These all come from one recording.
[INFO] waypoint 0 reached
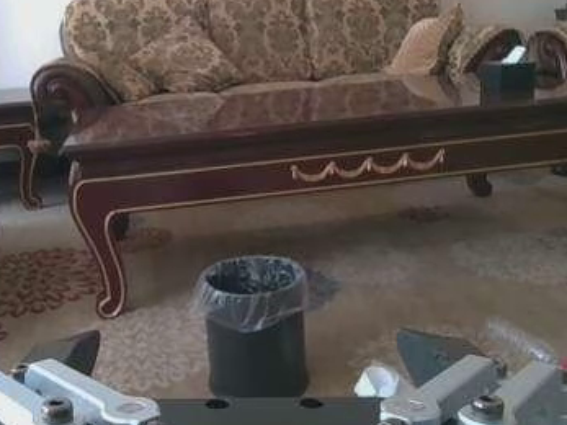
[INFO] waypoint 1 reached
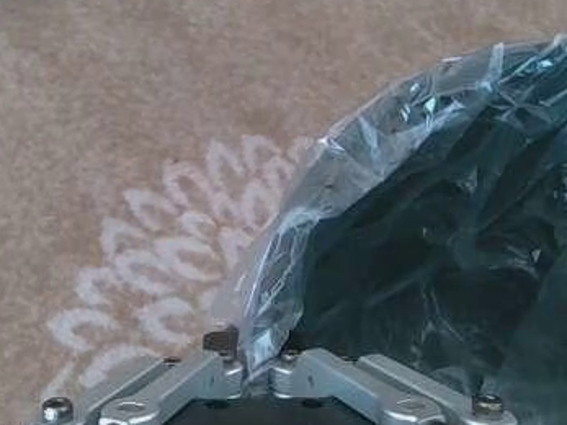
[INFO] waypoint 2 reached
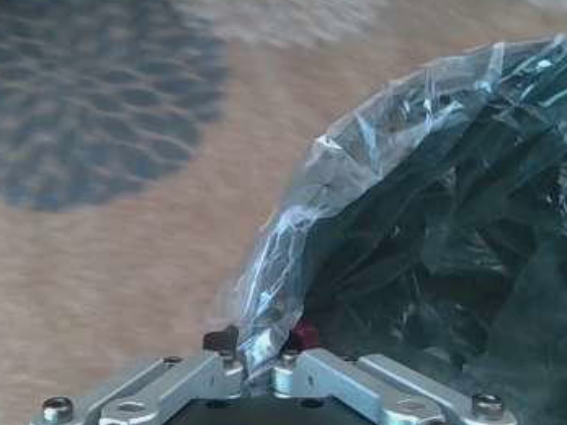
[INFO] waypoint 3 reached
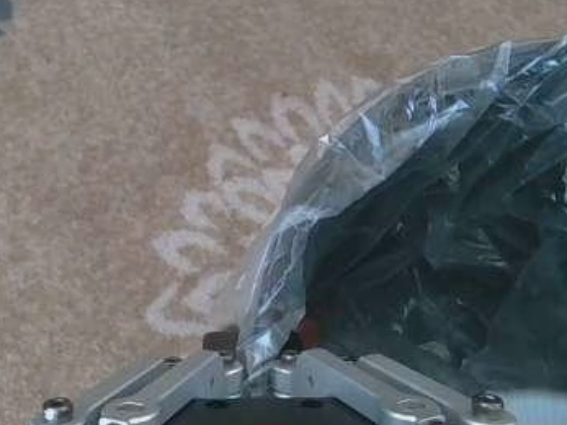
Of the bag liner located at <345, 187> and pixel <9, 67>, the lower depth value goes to the bag liner located at <345, 187>.
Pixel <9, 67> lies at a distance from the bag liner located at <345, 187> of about 0.5 metres.
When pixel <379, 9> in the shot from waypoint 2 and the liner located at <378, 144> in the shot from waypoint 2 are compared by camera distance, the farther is pixel <379, 9> in the shot from waypoint 2.
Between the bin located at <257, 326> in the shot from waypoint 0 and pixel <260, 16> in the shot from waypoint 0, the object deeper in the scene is pixel <260, 16> in the shot from waypoint 0.
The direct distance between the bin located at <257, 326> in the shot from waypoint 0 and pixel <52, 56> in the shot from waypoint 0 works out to 2.7 metres.
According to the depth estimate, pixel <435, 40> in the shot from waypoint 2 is 0.8 metres from the camera.
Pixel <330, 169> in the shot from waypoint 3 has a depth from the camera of 0.2 metres.
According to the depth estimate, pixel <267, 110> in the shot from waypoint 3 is 0.6 metres from the camera.
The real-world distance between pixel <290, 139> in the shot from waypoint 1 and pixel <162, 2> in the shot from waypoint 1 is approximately 0.2 metres.
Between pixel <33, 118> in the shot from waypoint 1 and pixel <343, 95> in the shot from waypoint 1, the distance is 0.3 metres.
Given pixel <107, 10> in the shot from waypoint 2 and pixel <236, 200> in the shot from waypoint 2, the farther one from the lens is pixel <107, 10> in the shot from waypoint 2.
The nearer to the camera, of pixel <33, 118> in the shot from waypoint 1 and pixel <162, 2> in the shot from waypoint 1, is pixel <33, 118> in the shot from waypoint 1.
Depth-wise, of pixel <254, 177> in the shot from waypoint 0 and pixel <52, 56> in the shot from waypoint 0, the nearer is pixel <254, 177> in the shot from waypoint 0.
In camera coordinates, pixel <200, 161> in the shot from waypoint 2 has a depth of 0.7 metres.
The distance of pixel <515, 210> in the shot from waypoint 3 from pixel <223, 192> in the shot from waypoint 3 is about 0.3 metres.
